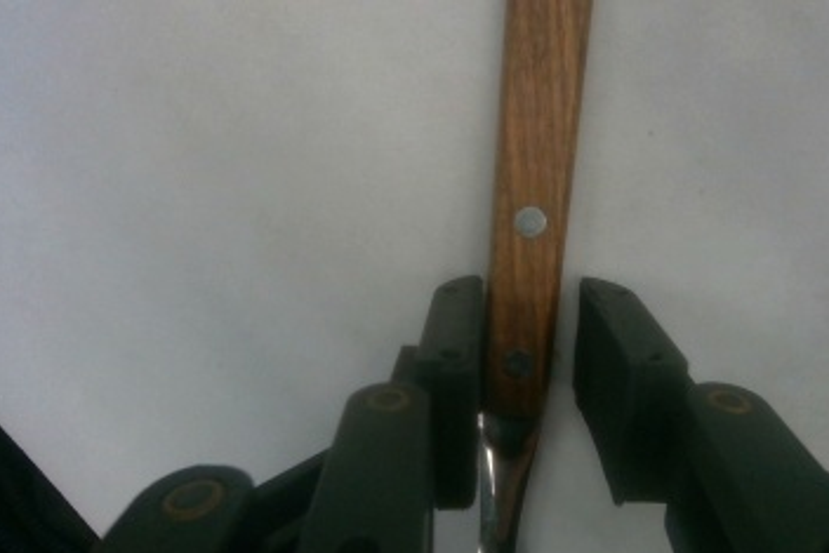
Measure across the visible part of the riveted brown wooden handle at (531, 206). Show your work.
True span ≈ 1.3 cm
Endpoints: (495, 204), (565, 209)
Apparent span = √((565 - 495)² + (209 - 204)²) = 70 px
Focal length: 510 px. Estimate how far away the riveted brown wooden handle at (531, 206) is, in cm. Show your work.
Depth = focal length · true span / apparent span = 510 · 1.3 / 70 = 9.5 cm
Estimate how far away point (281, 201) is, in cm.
10.9
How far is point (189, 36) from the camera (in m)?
0.106
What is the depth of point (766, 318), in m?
0.107
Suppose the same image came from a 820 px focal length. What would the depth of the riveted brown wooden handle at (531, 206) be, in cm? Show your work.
Depth = focal length · true span / apparent span = 820 · 1.3 / 70 = 15.2 cm
